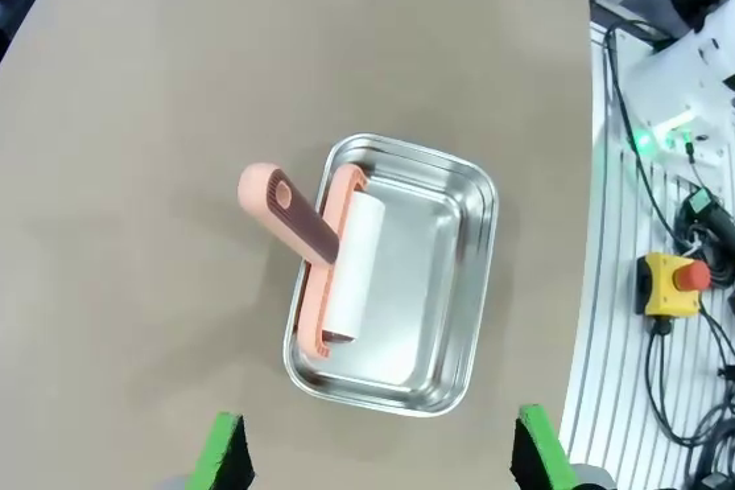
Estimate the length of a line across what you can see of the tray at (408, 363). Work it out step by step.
True span: about 18.4 cm
Edge pixels: (367, 407), (419, 147)
Apparent span = sqrt((419 - 367)^2 + (407 - 147)^2) = 265 px
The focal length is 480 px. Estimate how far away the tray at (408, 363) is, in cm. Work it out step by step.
Distance = focal length * true span / apparent span = 480 * 18.4 / 265 = 33.3 cm
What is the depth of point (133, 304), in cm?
33.3
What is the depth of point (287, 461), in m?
0.340
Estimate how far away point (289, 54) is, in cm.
38.0
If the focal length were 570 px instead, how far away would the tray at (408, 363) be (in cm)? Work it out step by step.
Distance = focal length * true span / apparent span = 570 * 18.4 / 265 = 39.6 cm
